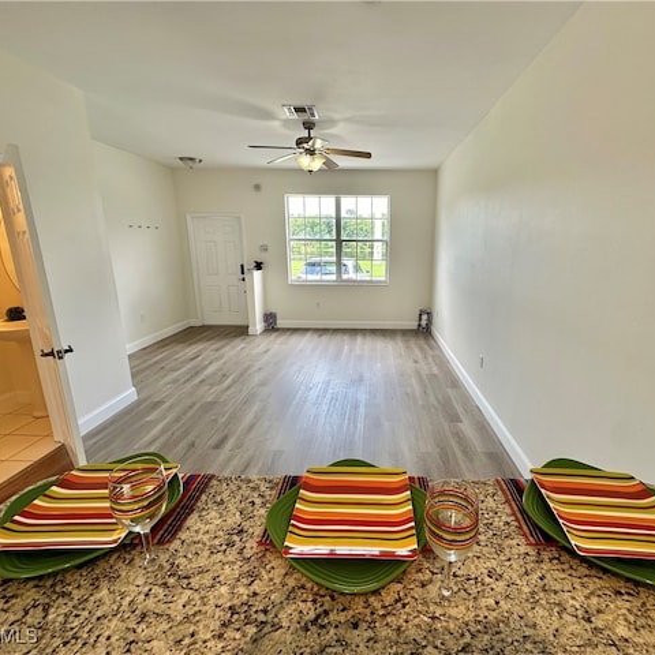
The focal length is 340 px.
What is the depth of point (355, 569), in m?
0.592
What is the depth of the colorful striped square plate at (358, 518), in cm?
67.9
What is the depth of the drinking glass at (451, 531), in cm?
60.5
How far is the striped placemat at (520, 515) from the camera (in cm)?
75.7
